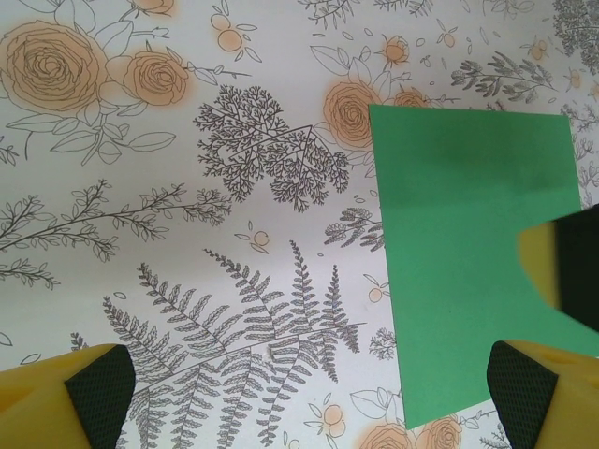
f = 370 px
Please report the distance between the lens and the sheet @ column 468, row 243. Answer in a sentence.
The range from the camera to the sheet @ column 468, row 243 is 236 mm.

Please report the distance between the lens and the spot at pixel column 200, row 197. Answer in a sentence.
The range from the camera to the spot at pixel column 200, row 197 is 173 mm.

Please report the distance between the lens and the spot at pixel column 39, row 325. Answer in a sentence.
The range from the camera to the spot at pixel column 39, row 325 is 145 mm.

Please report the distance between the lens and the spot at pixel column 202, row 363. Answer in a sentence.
The range from the camera to the spot at pixel column 202, row 363 is 168 mm.

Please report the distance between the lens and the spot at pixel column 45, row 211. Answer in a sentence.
The range from the camera to the spot at pixel column 45, row 211 is 149 mm.

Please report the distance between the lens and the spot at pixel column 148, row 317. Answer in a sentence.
The range from the camera to the spot at pixel column 148, row 317 is 160 mm.

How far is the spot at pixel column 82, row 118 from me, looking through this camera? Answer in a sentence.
The image puts the spot at pixel column 82, row 118 at a depth of 157 mm.

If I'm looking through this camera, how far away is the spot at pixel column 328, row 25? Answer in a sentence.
From the look of it, the spot at pixel column 328, row 25 is 209 mm from the camera.

